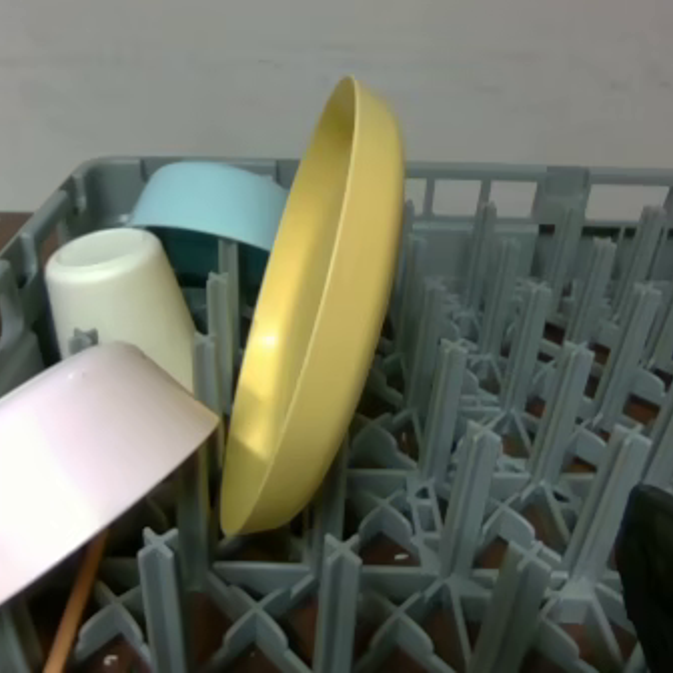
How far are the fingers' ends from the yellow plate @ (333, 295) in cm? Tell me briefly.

9.5 cm, roughly.

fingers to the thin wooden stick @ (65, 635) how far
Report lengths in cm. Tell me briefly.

It measures 18.1 cm.

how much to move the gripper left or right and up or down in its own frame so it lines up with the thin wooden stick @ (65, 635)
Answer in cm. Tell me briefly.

It's 8.0 cm to the left and 13.4 cm down.

